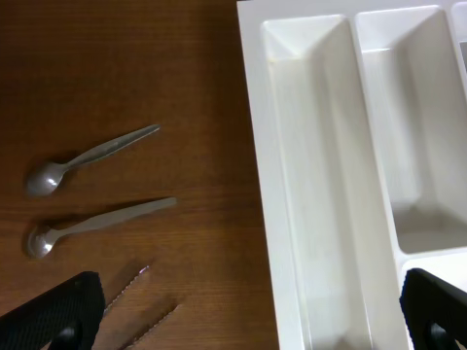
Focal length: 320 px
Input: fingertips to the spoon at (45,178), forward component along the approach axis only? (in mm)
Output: 172 mm
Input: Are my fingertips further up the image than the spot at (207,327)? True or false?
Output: True
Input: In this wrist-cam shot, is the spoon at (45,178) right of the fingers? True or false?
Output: False
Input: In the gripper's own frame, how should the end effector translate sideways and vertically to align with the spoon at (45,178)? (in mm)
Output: Left: 182 mm; down: 50 mm
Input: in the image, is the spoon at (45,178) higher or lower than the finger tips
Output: Higher
